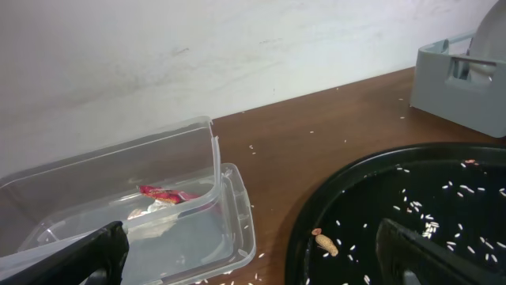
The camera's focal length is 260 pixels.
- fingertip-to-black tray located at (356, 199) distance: 0.256 m.
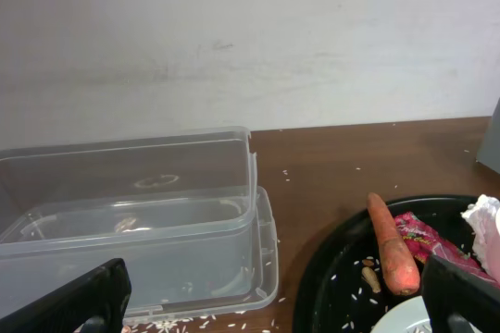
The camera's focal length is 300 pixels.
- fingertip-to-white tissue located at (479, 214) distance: 0.289 m.
